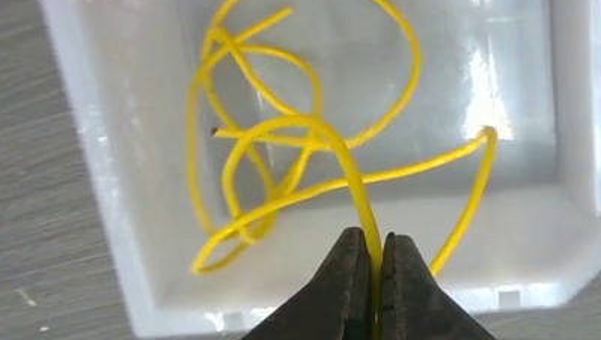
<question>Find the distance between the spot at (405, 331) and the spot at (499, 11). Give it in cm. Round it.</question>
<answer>19 cm</answer>
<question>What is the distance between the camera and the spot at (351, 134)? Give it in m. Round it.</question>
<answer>0.27 m</answer>
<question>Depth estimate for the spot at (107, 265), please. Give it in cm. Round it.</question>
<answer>31 cm</answer>
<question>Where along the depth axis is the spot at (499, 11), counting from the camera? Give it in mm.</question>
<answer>242 mm</answer>
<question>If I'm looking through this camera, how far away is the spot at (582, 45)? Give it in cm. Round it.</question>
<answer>21 cm</answer>
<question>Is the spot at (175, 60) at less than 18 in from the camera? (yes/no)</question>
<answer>yes</answer>
